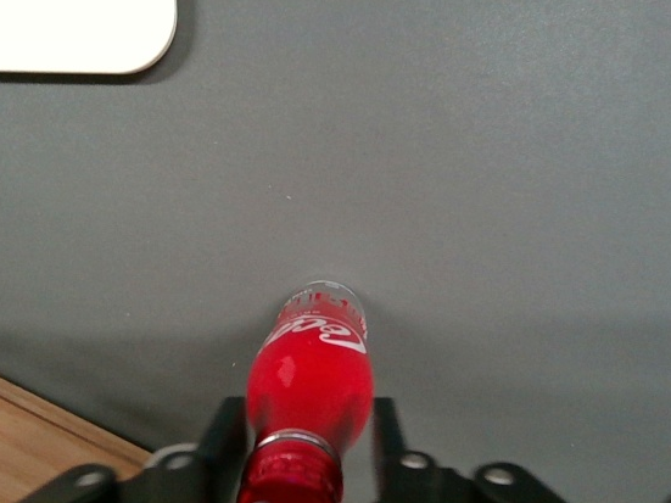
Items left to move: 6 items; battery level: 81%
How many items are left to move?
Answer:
6 items
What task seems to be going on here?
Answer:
The gripper seems to be picking up or putting down a bottle.
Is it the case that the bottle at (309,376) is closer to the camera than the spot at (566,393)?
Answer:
Yep.
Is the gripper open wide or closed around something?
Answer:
It is closed around something, or nearly so.
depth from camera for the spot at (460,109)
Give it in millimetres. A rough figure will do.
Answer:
About 283 millimeters.
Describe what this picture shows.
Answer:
A red object with white lettering sits between the black jaws of a gripper above a plain grey surface, with a white rounded corner at the top left and some wood at the bottom left.
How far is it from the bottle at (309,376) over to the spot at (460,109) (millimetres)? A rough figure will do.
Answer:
About 193 millimeters.
